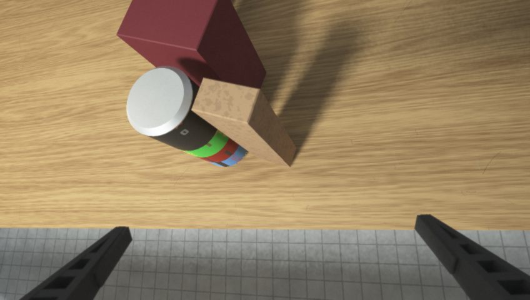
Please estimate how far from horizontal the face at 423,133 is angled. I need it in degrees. 0
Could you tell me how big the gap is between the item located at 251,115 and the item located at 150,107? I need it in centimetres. 1.3
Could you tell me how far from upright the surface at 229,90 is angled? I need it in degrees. 90
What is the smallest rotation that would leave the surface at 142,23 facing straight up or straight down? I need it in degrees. 0
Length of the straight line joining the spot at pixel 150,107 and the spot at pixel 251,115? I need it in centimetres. 7.9
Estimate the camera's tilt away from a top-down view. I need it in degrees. 20
